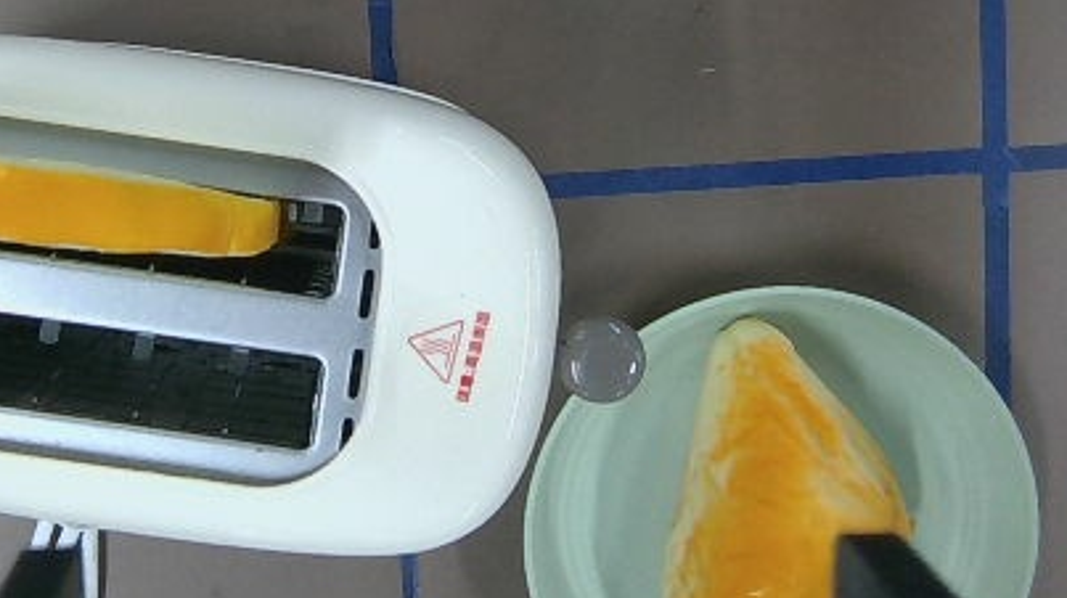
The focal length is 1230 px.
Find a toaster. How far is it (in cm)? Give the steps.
Pixel: (329, 392)
Endpoints: (120, 530), (183, 53)
Size in pixels = sqrt((183 - 120)**2 + (530 - 53)**2) = 481 px
Real size ~ 13.1 cm
Depth = focal length * real size / size in pixels = 1230 * 13.1 / 481 = 33.5 cm
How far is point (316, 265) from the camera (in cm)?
34.1
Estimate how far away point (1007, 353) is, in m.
0.492
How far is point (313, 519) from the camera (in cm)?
33.1
